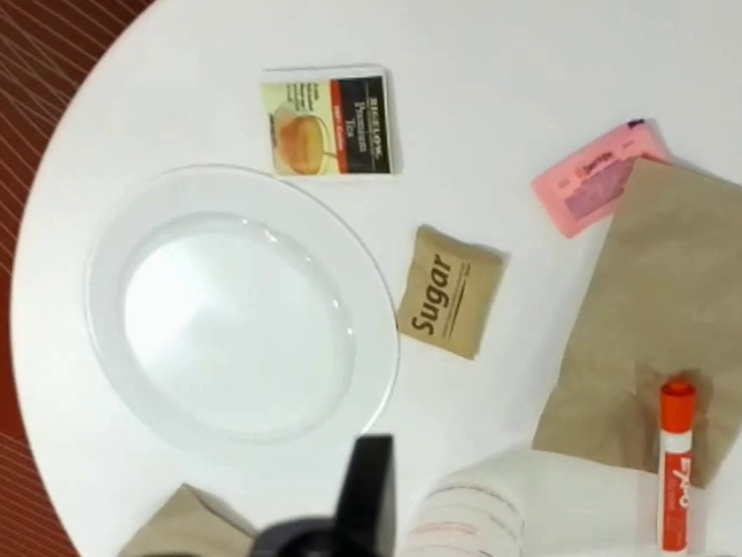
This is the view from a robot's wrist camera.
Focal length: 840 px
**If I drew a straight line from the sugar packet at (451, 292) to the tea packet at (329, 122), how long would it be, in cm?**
10.5 centimetres

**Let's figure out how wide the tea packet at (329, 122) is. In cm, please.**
6.3 centimetres

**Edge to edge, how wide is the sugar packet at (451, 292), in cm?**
4.6 centimetres

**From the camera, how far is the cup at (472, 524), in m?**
0.446 metres

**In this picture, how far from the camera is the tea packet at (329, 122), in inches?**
16.4 inches

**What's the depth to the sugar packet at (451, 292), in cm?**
44.4 centimetres

